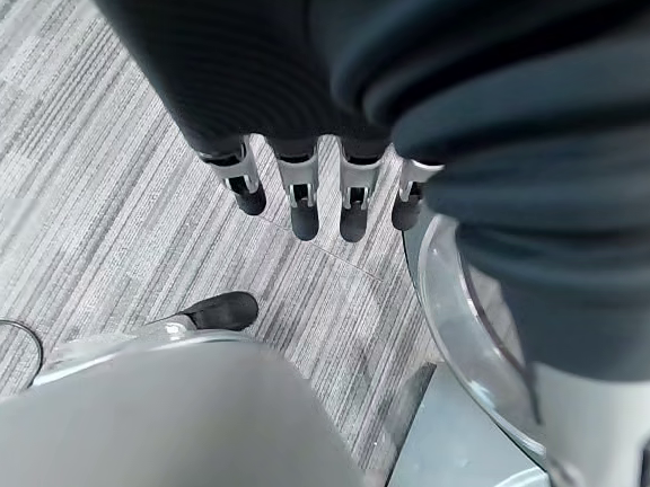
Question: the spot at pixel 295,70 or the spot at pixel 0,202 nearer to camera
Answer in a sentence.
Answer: The nearer to the camera, of the spot at pixel 295,70 and the spot at pixel 0,202, is the spot at pixel 295,70.

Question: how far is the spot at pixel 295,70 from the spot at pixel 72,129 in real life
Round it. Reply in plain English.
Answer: Straight-line distance, the spot at pixel 72,129 to the spot at pixel 295,70: 63 centimeters.

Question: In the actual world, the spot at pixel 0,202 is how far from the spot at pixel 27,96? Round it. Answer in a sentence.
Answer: The spot at pixel 27,96 lies at a distance from the spot at pixel 0,202 of about 16 centimeters.

